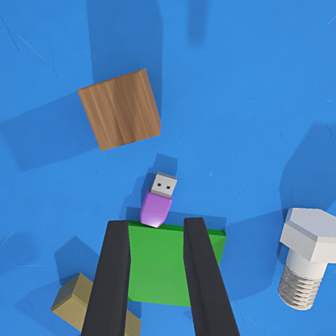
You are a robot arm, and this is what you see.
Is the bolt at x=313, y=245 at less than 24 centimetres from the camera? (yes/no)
yes

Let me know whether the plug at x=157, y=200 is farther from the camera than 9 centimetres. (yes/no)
yes

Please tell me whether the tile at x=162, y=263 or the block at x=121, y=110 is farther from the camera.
the tile

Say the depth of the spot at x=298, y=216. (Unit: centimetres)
14.9 centimetres

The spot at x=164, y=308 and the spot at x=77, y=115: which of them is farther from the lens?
the spot at x=164, y=308

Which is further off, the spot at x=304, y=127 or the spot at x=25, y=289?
the spot at x=25, y=289

